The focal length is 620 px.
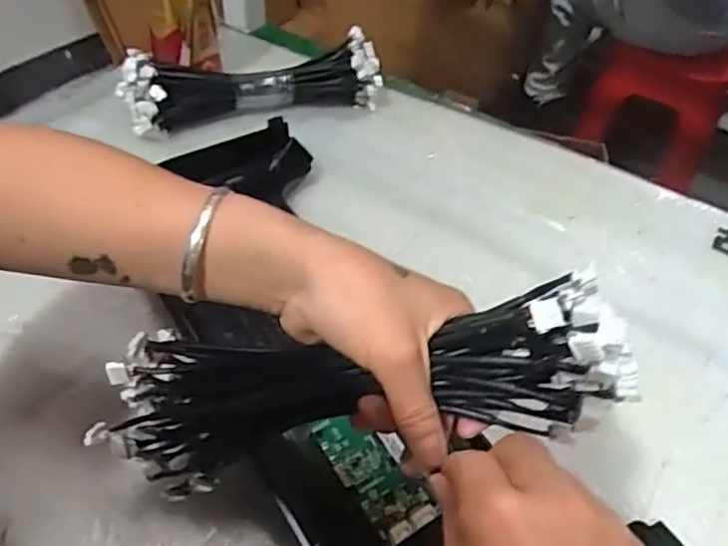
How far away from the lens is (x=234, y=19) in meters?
0.875

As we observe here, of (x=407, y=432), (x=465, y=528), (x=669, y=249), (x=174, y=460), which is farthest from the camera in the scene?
(x=669, y=249)

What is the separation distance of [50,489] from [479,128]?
53.7 cm

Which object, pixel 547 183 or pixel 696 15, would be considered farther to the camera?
pixel 696 15

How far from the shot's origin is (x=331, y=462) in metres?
0.402

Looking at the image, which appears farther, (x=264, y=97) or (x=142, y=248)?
(x=264, y=97)

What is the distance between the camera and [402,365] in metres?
0.263

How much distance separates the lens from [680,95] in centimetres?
155.2

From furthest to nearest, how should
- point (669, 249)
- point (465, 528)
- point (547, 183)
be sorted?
point (547, 183), point (669, 249), point (465, 528)

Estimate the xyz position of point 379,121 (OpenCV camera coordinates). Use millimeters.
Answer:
(17, -170, 693)

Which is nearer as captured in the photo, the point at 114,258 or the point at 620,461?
the point at 114,258

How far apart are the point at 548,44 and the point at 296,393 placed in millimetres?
1879

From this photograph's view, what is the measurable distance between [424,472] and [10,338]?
0.348m

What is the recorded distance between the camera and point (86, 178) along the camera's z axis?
0.947 ft

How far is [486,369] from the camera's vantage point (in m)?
0.272

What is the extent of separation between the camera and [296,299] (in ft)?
0.925

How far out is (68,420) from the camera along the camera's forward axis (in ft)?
1.398

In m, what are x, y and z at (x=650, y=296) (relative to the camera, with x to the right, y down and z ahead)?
(0.245, 0.020, 0.529)

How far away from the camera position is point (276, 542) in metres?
0.369

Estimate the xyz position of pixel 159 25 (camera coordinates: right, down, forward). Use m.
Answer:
(-0.213, -0.257, 0.643)

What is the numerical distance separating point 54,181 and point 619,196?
0.513 metres

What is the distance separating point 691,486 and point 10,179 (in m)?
0.445

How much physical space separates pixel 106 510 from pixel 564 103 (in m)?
1.932
